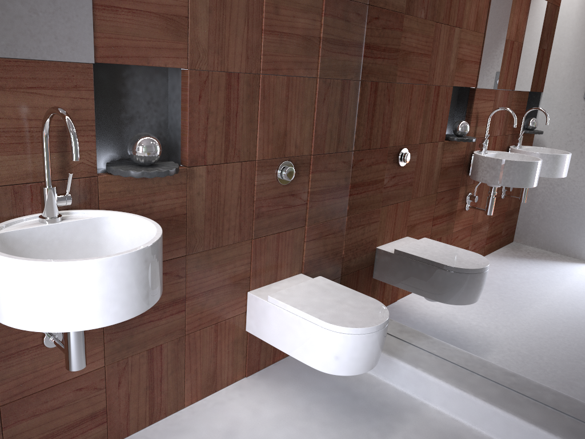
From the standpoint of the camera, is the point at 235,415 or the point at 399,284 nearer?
the point at 235,415

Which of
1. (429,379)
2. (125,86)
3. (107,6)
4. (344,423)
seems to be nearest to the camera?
(107,6)

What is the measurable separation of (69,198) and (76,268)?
36 centimetres

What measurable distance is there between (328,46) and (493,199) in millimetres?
895

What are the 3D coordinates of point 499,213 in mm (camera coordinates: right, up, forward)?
(795, 23, 1946)

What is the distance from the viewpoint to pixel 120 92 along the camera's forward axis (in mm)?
1601

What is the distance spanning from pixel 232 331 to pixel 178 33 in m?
1.15

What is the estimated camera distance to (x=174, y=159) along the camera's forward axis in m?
1.76

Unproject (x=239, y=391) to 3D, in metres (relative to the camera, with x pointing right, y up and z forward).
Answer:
(-0.22, -0.71, 2.10)

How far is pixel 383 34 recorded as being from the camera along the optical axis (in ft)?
7.11

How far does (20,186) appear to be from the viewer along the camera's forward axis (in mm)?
1338

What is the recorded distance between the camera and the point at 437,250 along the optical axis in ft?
7.06

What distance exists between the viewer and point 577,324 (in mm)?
1816

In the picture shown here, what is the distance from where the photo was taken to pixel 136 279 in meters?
1.18

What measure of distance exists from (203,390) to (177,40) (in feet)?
4.33

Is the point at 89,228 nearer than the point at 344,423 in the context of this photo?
Yes

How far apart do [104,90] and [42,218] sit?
18.1 inches

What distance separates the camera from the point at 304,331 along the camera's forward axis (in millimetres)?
1885

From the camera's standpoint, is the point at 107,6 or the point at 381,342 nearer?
the point at 107,6

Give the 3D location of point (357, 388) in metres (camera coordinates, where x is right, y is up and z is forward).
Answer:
(0.28, -0.73, 2.18)

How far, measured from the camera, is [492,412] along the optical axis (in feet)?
6.31

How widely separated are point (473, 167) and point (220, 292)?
43.5 inches

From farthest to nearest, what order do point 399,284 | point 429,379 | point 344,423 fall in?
1. point 399,284
2. point 429,379
3. point 344,423
